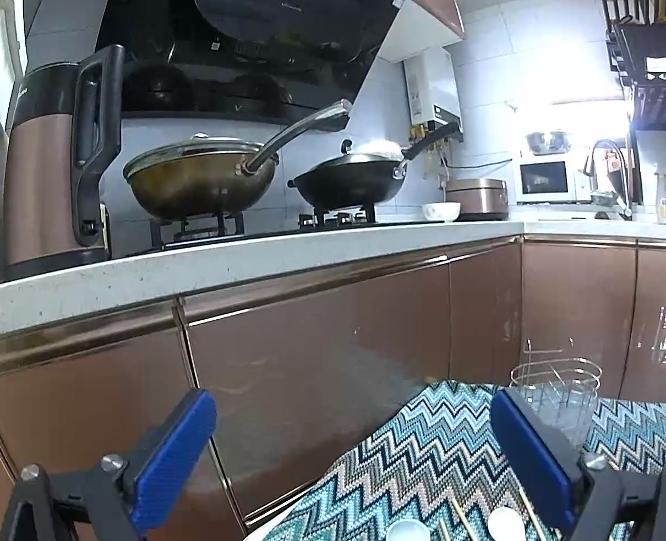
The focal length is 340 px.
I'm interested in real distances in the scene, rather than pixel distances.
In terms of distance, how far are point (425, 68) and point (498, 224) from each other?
99.7 cm

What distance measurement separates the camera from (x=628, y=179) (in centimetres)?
106.4

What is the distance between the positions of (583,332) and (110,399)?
1.318 m

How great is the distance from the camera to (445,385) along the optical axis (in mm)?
657

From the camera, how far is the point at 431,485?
376mm

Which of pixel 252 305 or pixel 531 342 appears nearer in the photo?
pixel 252 305

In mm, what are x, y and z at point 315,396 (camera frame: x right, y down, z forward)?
(-27, 178, 458)

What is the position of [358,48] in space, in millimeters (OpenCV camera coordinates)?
(69, -704, 902)

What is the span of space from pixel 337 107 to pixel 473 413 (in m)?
0.560

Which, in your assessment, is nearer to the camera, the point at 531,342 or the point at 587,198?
the point at 531,342

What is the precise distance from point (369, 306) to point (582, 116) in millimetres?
1629

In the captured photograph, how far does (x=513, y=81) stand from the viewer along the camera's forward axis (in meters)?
1.461

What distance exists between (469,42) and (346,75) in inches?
46.43

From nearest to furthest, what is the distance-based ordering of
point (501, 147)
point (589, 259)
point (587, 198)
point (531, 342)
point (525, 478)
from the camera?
point (525, 478) → point (589, 259) → point (531, 342) → point (587, 198) → point (501, 147)

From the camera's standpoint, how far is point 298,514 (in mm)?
342

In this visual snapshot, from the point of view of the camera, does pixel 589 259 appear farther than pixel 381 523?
Yes

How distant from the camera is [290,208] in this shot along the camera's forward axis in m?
1.116

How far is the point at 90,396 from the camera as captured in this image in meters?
0.257

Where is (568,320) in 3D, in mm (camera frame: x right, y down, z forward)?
(849, 170, 1000)

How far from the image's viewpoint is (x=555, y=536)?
22.6cm

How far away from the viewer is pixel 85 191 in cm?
29.5

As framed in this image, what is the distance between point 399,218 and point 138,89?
3.843ft

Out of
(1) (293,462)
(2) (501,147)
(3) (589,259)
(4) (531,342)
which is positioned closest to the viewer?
(1) (293,462)
